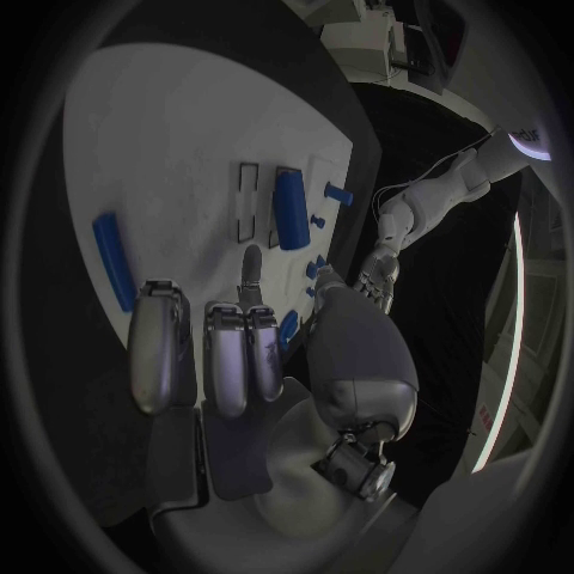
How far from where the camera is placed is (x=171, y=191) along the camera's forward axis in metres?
0.087

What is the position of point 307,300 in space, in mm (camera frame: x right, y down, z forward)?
(61, 28, 393)

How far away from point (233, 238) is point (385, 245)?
0.350 metres

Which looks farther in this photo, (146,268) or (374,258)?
(374,258)

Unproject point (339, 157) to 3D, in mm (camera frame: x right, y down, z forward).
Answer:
(98, -183, 239)

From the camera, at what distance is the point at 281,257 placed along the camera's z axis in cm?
22.4

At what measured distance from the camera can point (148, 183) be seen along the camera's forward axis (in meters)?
0.072

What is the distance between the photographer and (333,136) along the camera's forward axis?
0.667ft

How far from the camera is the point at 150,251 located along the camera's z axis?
0.293 feet

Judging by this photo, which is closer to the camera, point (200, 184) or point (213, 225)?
point (200, 184)

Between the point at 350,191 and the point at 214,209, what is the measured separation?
35.6 cm

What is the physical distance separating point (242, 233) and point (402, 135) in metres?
1.393

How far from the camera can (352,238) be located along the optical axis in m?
0.538

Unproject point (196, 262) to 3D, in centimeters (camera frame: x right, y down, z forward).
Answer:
(-7.4, -1.7, 12.5)

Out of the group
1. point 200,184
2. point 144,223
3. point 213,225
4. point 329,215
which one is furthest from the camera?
point 329,215

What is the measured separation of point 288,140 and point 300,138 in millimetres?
22

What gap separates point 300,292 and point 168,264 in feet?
0.853

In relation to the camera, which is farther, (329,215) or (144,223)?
(329,215)

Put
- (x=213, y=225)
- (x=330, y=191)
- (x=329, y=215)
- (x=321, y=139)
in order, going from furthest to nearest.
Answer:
(x=329, y=215) > (x=330, y=191) > (x=321, y=139) > (x=213, y=225)

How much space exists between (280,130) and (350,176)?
259 mm

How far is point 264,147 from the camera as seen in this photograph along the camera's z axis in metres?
0.129

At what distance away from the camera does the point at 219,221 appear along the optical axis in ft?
0.420

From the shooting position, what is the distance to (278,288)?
0.251 meters
